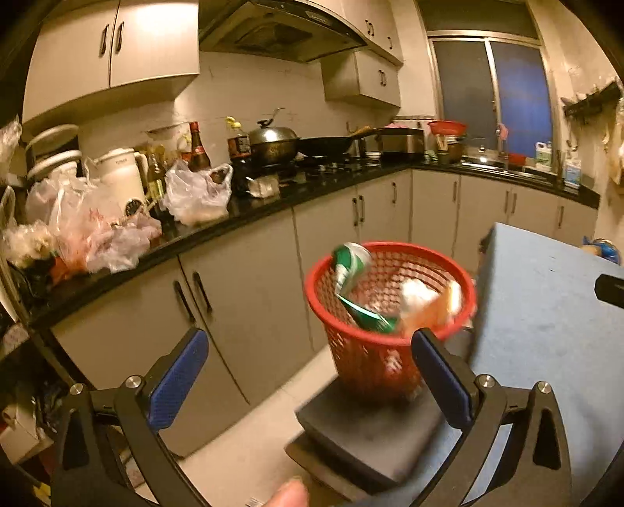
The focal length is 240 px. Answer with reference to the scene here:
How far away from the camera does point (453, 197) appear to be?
4.394 feet

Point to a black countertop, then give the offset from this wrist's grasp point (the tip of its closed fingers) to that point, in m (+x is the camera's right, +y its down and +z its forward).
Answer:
[273, 202], offset (-0.104, -0.203, 0.545)

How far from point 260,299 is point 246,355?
20.7 cm

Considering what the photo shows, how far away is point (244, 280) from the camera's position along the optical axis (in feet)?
2.225

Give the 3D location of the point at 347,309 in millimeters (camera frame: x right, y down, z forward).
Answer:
(38, 50, 241)

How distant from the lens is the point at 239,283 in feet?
2.185

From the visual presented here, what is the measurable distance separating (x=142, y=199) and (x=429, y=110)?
2.130 m

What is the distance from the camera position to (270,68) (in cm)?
104.1

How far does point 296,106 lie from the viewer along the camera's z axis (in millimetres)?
1277

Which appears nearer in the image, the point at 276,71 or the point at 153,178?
the point at 153,178

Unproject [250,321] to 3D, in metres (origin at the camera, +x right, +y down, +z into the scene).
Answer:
(-0.188, 0.195, 0.733)

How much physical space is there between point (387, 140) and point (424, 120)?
60.3cm

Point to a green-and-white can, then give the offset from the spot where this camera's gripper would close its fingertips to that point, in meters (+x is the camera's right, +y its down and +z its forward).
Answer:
[348, 268], offset (0.044, -0.025, 0.137)

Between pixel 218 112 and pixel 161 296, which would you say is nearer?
pixel 161 296

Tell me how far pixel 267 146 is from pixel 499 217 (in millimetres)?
1420

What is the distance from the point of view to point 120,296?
409 mm

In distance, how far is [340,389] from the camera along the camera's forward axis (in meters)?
0.332

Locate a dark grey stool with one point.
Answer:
(374, 433)

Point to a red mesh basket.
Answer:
(390, 312)

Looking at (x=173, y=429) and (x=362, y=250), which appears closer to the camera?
(x=362, y=250)

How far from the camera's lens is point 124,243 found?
15.27 inches
